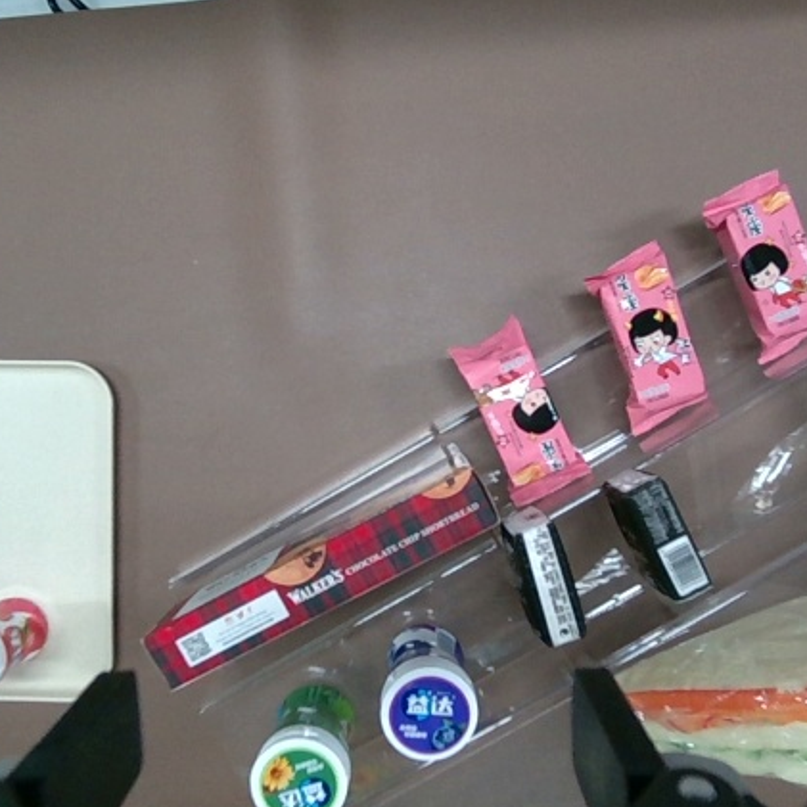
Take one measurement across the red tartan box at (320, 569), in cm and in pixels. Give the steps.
Actual size ≈ 23.5 cm
Edges: (152, 655), (484, 487)
Apparent size = √((484 - 152)² + (655 - 487)²) = 372 px
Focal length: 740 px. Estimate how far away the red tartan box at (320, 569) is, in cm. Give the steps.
Distance from the camera = focal length · actual size / apparent size = 740 · 23.5 / 372 = 46.7 cm
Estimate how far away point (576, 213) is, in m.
0.57
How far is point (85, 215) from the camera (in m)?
0.57
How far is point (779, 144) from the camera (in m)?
0.56
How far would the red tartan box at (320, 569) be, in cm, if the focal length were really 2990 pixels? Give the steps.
Distance from the camera = focal length · actual size / apparent size = 2990 · 23.5 / 372 = 188.9 cm
